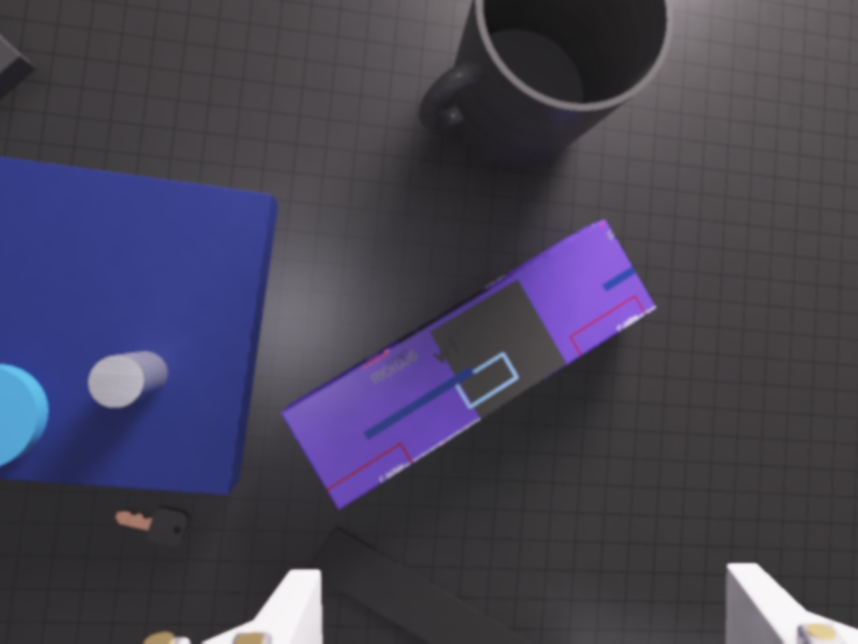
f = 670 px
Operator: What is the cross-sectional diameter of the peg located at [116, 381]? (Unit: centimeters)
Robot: 2.3 centimetres
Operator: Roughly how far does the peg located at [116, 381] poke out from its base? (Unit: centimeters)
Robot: 3.8 centimetres
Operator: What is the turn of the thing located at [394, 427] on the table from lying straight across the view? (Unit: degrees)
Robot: 31°
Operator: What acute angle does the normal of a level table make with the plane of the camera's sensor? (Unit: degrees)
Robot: 85°
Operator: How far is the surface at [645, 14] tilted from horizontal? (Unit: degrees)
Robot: 89°
